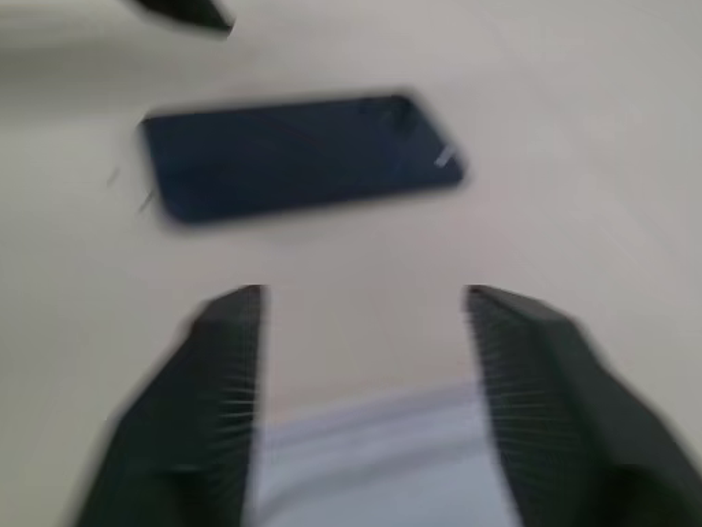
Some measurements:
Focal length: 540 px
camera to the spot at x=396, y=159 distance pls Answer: 0.275 m
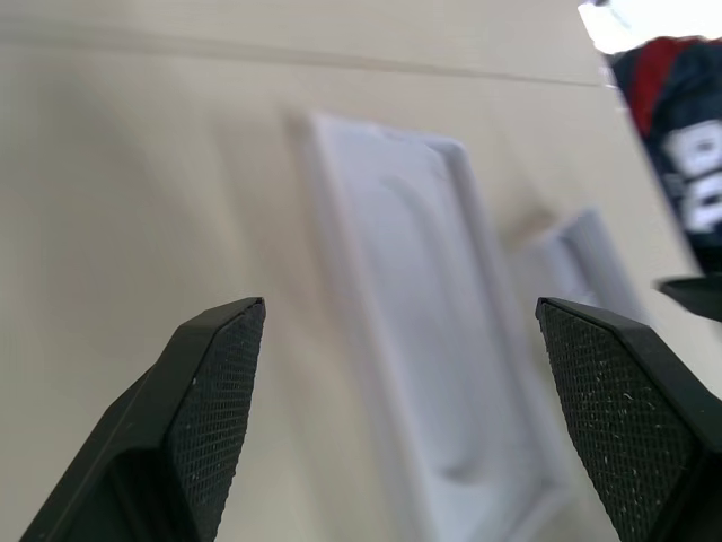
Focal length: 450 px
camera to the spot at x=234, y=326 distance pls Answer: 0.082 m
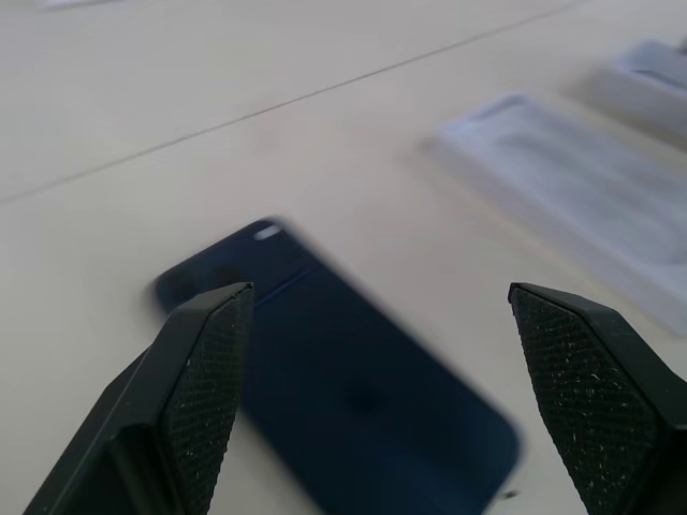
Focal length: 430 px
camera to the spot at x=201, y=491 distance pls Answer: 0.067 m
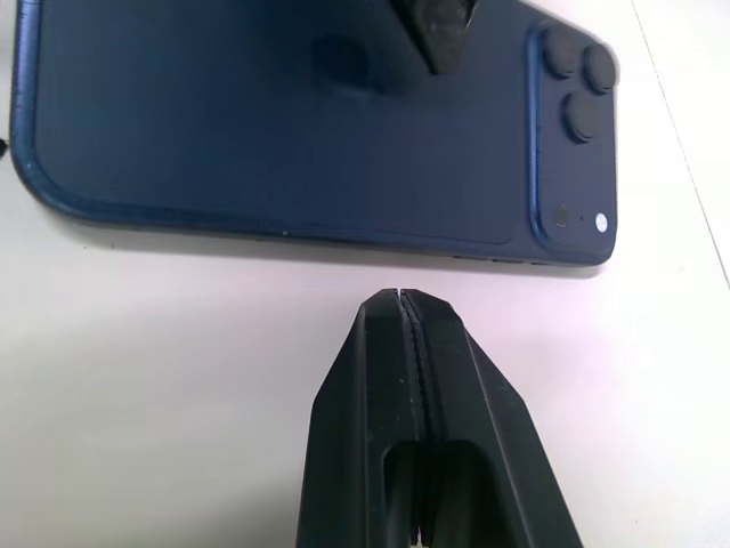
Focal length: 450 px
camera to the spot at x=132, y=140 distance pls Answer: 0.086 m
